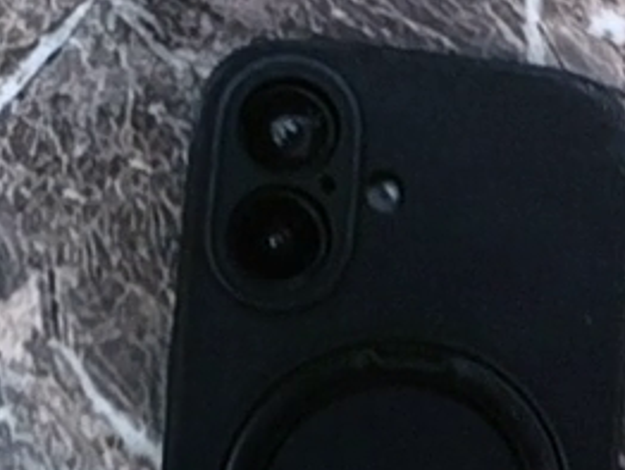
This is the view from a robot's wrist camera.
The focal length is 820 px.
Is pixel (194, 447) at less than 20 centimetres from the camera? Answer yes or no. yes
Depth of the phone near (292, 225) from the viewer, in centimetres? 12.9 centimetres
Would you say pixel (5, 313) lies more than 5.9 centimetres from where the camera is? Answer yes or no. yes
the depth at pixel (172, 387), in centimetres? 12.7 centimetres
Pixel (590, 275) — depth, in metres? 0.128 metres
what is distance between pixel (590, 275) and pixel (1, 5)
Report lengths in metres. 0.119 metres
